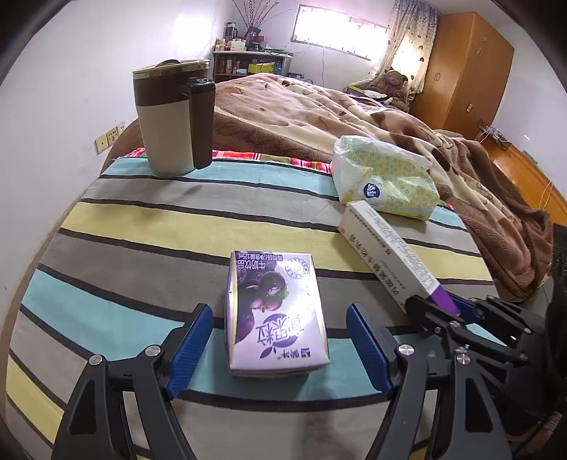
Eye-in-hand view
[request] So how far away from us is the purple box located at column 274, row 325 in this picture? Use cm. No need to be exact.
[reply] In camera coordinates, the purple box located at column 274, row 325 has a depth of 10 centimeters.
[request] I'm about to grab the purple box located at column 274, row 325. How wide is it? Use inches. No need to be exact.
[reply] The width across the purple box located at column 274, row 325 works out to 2 inches.
